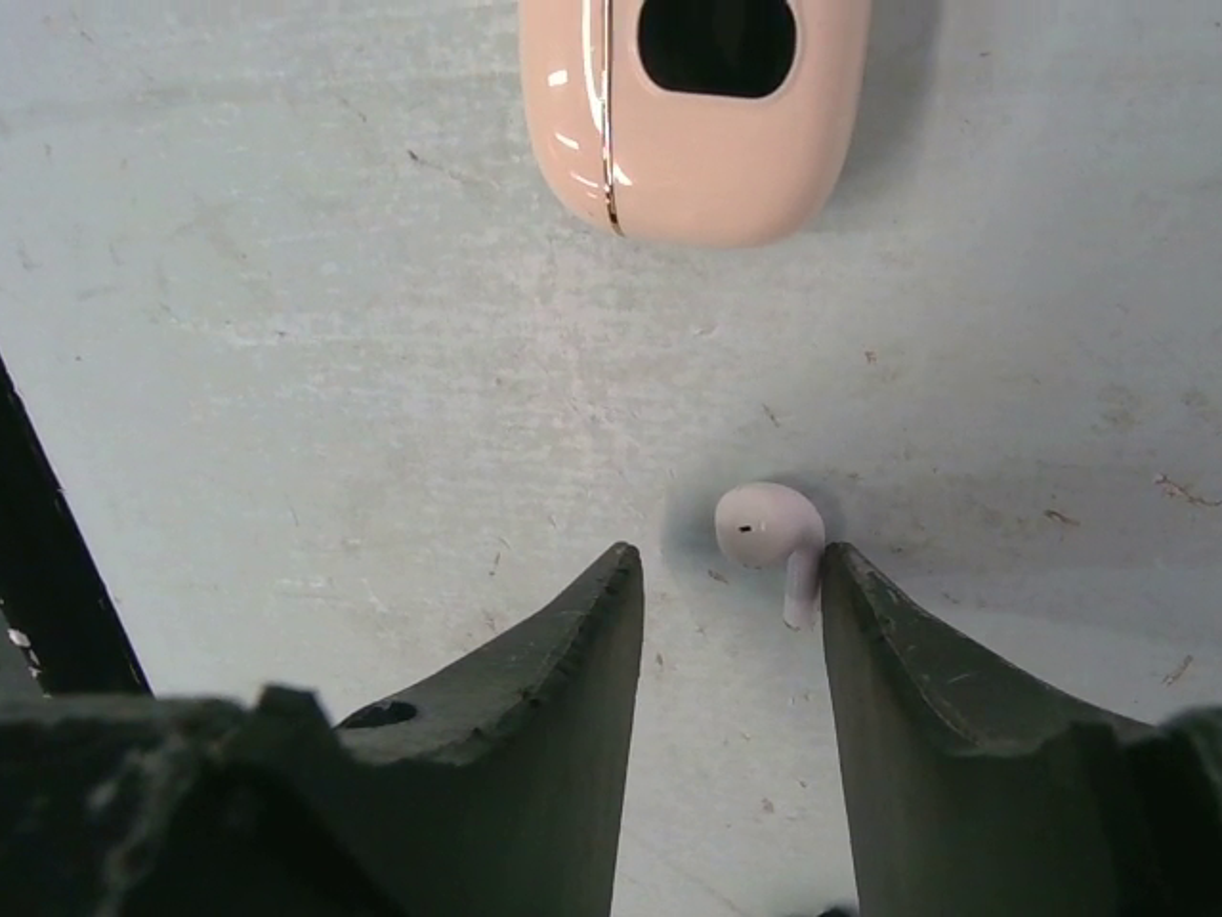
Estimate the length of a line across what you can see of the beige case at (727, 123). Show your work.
Physical span: about 4.3 cm
Endpoints: (527, 123), (852, 123)
Span in pixels = 852 - 527 = 325 px
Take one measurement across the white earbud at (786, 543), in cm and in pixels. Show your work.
Physical span: about 1.5 cm
Endpoints: (761, 566), (820, 514)
Span in pixels = sqrt((820 - 761)^2 + (566 - 514)^2) = 79 px
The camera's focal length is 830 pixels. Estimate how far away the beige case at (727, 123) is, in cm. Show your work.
Distance from the camera = focal length * physical span / span in pixels = 830 * 4.3 / 325 = 11.0 cm
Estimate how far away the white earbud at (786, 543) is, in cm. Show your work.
Distance from the camera = focal length * physical span / span in pixels = 830 * 1.5 / 79 = 15.8 cm
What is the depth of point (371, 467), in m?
0.167
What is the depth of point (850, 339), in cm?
13.3
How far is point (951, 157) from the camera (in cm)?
11.8
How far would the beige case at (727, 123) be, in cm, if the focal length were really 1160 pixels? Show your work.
Distance from the camera = focal length * physical span / span in pixels = 1160 * 4.3 / 325 = 15.3 cm
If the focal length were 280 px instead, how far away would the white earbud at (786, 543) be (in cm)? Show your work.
Distance from the camera = focal length * physical span / span in pixels = 280 * 1.5 / 79 = 5.3 cm
